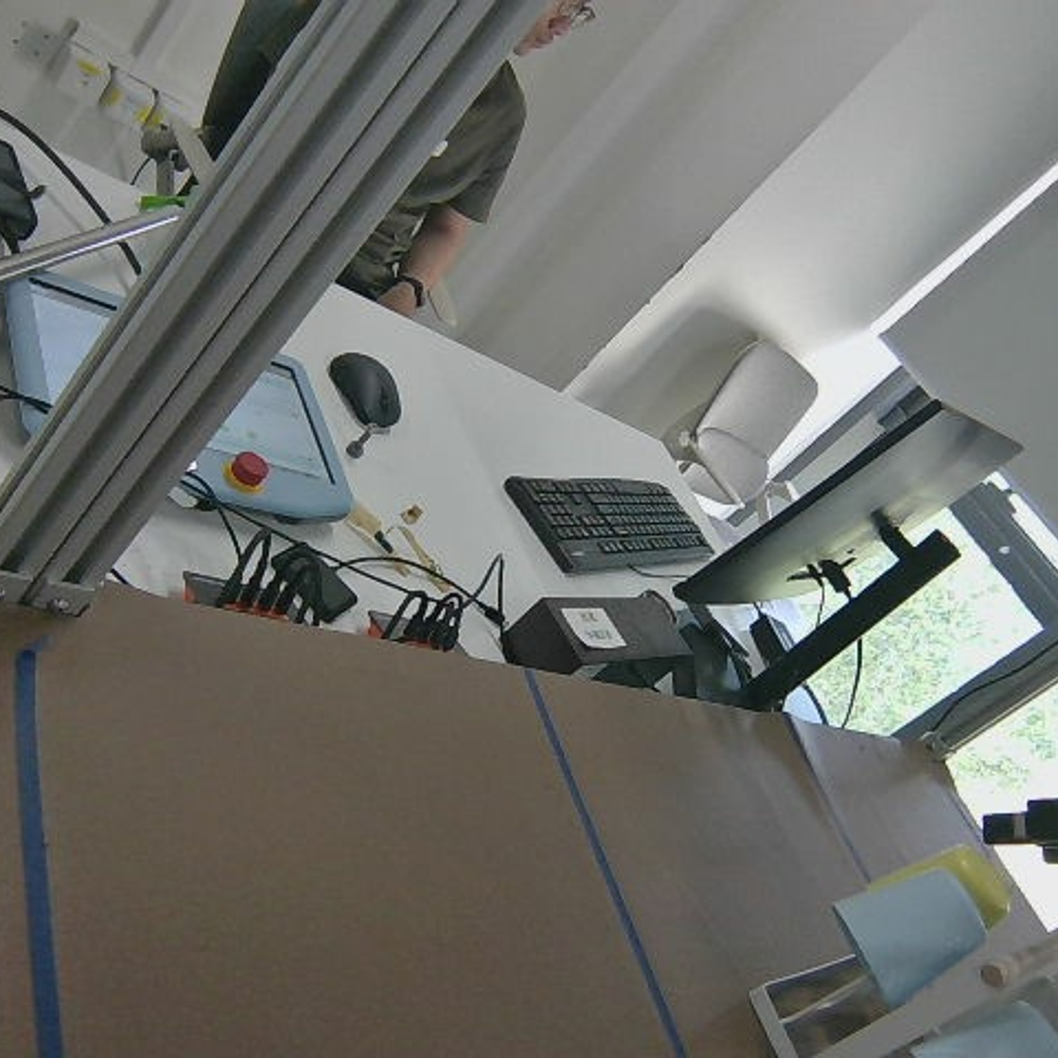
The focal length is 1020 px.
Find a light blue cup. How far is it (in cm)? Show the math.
Position in the image: (915, 926)
Edges: (859, 959), (966, 892)
Span in the image = sqrt((966 - 859)^2 + (959 - 892)^2) = 126 px
True span: about 8.5 cm
Depth = focal length * true span / span in the image = 1020 * 8.5 / 126 = 68.8 cm
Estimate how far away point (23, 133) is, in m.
1.017
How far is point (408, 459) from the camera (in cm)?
114.6
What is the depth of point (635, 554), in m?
1.359
